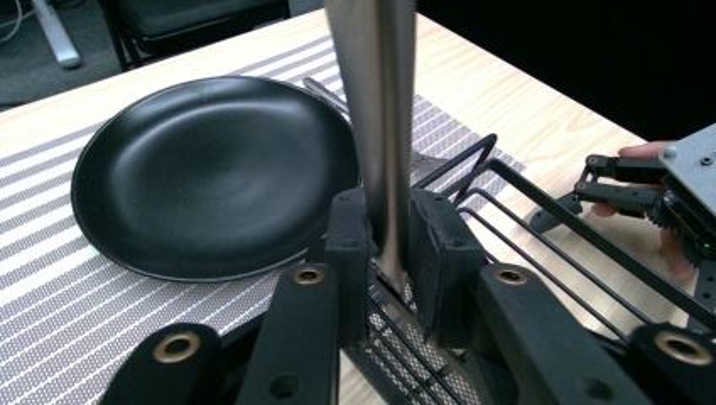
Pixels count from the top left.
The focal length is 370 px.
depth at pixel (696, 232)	0.220 m
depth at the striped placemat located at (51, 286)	0.237 m
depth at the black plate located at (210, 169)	0.296 m
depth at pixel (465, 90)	0.407 m
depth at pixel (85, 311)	0.229 m
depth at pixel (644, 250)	0.295 m
